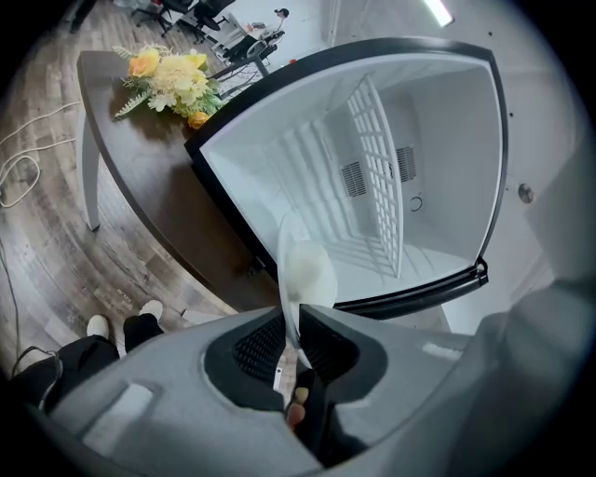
What's the distance between the surface at (248, 211) and the surface at (199, 259)? (in cm) Round it.

approximately 10cm

Which one is closer to the lens, the surface at (199, 259) or the surface at (229, 304), in this image?

the surface at (199, 259)

How far off is the surface at (412, 295) from whoever took this picture? (in cm) Round it.

approximately 24cm

